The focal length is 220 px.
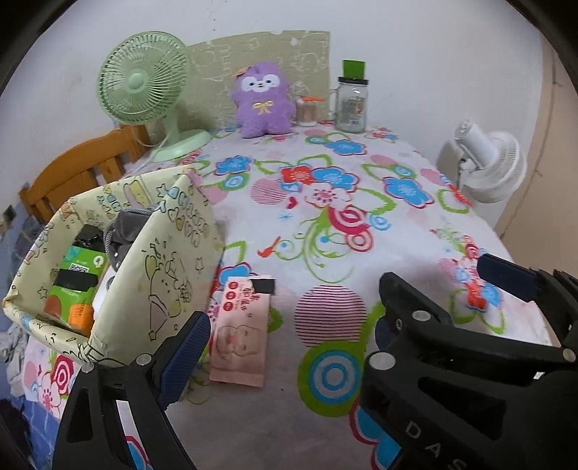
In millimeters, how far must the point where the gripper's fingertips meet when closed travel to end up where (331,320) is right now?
50

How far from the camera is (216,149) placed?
42.8cm

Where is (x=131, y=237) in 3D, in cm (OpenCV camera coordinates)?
(-10.8, -1.0, 12.2)

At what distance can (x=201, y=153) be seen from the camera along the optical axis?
423 millimetres

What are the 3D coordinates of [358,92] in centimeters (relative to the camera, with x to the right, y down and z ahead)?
(15.1, -36.0, 38.7)

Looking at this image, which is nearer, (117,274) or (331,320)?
(117,274)

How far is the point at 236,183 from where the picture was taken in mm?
313

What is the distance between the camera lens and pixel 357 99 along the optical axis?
1.317 ft

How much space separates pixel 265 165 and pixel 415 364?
35.3 cm

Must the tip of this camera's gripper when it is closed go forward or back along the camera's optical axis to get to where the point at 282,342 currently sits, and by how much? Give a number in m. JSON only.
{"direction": "forward", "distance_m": 0.025}

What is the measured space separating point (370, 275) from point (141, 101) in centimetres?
49.0

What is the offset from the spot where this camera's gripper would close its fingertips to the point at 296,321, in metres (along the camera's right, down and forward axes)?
(0.004, 0.018, 0.037)

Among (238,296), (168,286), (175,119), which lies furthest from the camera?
(175,119)

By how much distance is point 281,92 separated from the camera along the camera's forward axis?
418 millimetres

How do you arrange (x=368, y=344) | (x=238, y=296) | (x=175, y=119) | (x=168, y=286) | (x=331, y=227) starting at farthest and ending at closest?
1. (x=175, y=119)
2. (x=331, y=227)
3. (x=238, y=296)
4. (x=368, y=344)
5. (x=168, y=286)

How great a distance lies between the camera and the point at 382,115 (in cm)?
54.5

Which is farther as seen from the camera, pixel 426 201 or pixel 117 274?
pixel 426 201

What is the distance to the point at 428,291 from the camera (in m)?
0.175

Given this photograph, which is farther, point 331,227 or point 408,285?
point 331,227

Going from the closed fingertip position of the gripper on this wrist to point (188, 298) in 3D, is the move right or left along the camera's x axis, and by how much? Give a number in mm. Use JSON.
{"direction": "left", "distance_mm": 71}

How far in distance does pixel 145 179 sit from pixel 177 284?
10.1cm

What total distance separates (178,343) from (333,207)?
0.225 metres

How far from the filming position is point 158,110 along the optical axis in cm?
32.7

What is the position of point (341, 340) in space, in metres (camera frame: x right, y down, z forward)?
(0.037, 0.065, 0.154)

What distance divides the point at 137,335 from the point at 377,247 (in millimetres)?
213

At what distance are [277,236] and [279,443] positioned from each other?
18.8 centimetres

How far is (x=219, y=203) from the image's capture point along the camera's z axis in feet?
0.916
